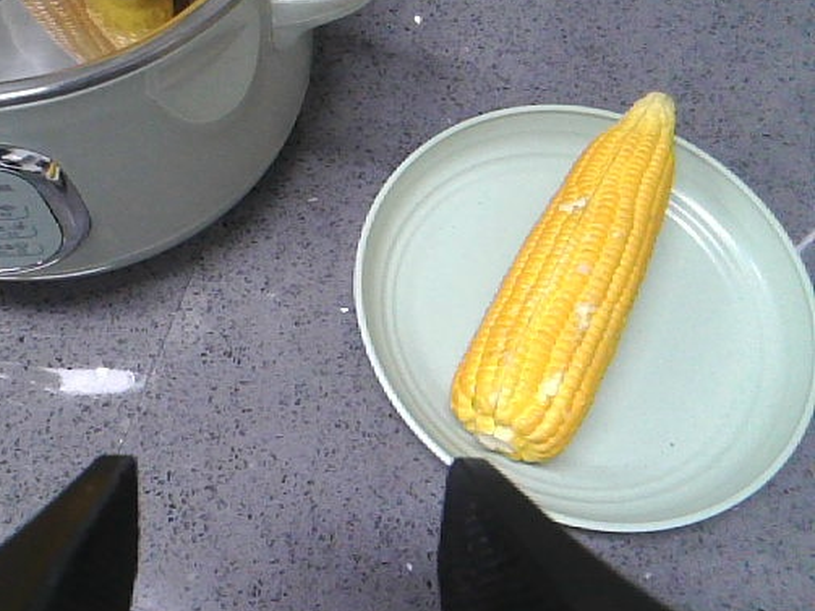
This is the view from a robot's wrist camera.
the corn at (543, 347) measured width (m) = 0.048
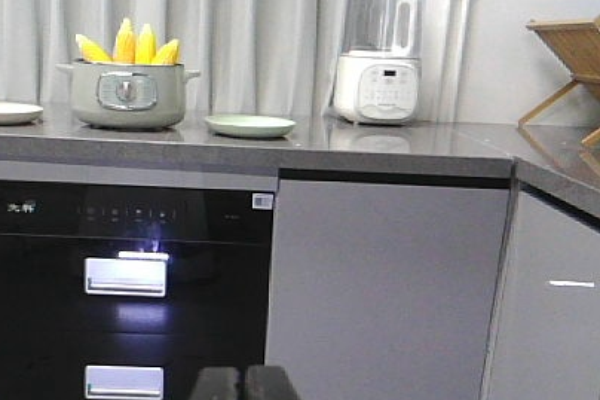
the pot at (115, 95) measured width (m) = 0.125
